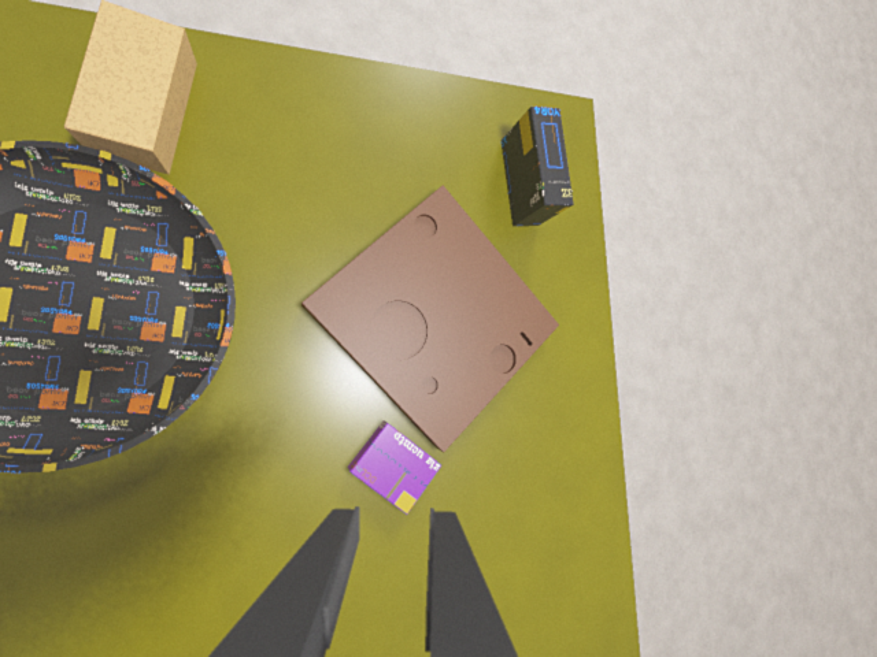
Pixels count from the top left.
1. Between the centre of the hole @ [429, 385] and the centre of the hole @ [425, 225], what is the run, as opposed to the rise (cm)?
About 14.3 cm.
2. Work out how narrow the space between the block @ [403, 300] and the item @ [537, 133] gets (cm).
About 4.2 cm.
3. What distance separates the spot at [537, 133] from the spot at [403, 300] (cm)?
About 19.3 cm.
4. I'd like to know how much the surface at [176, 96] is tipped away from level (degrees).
About 90°.
